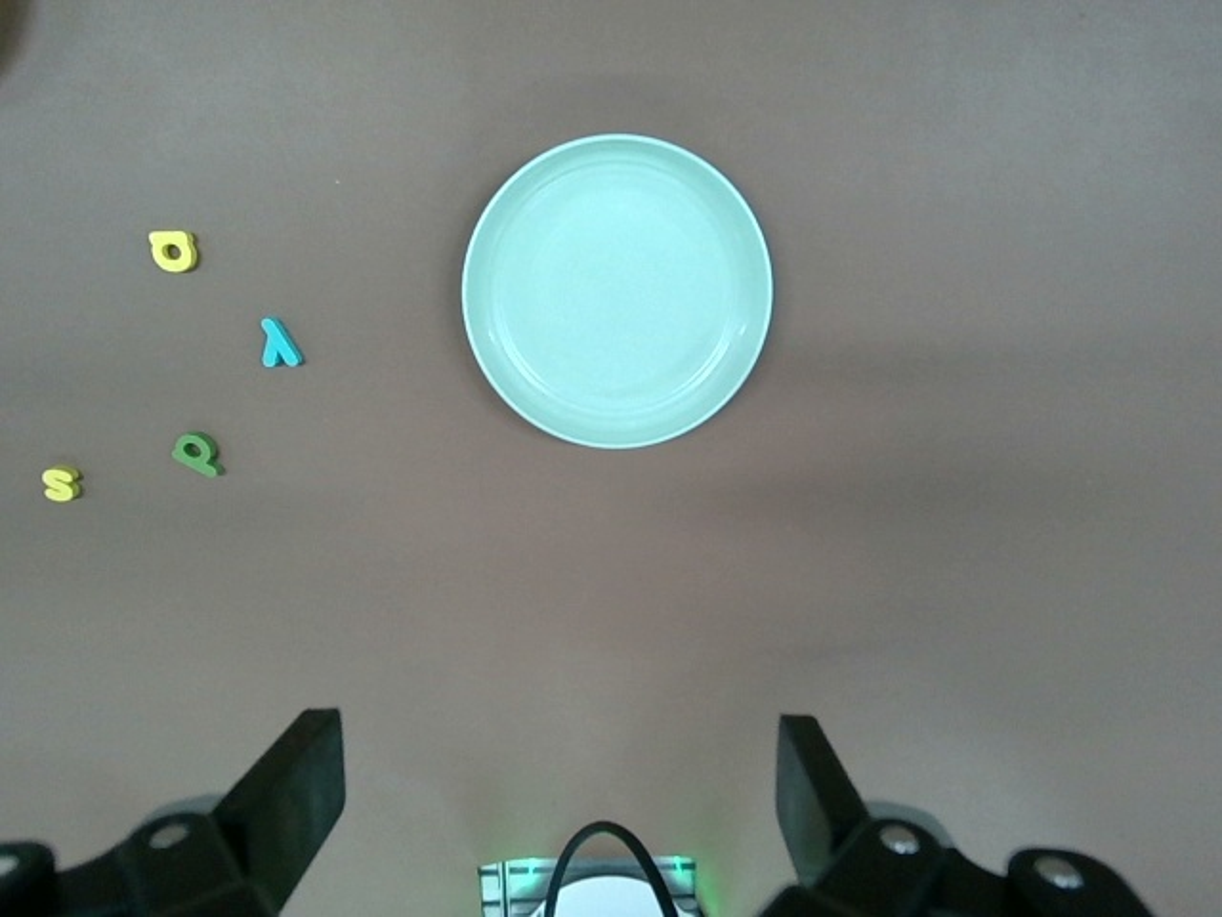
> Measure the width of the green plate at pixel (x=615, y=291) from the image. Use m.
0.199
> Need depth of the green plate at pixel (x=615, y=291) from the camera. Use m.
0.490
